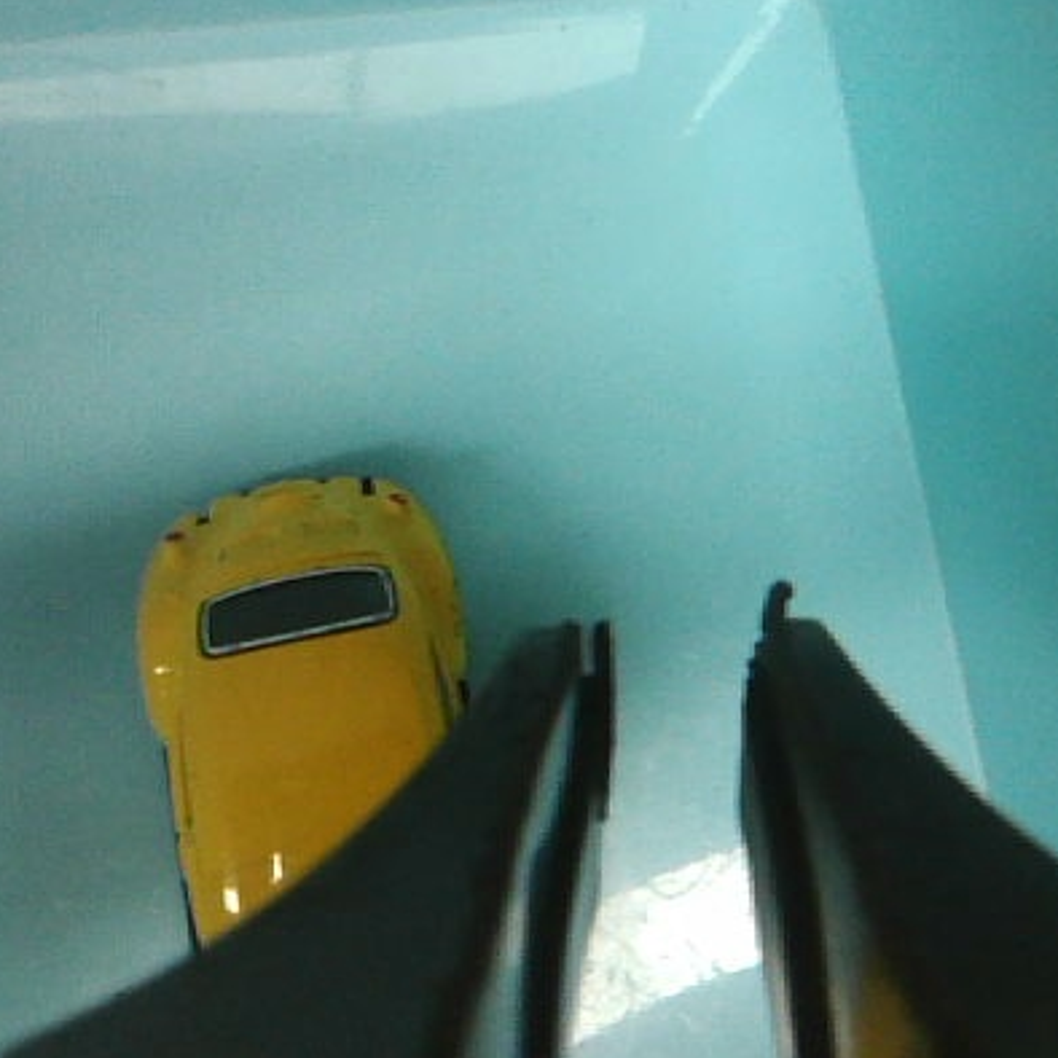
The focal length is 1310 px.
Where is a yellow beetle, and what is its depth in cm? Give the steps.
Pixel: (302, 635)
Endpoints: (158, 729), (462, 666)
Span in pixels = sqrt((462 - 158)^2 + (729 - 666)^2) = 310 px
Real span: about 4.4 cm
Depth = focal length * real span / span in pixels = 1310 * 4.4 / 310 = 18.6 cm
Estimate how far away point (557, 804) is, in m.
0.10
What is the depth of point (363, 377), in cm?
22.9
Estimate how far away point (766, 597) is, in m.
0.24
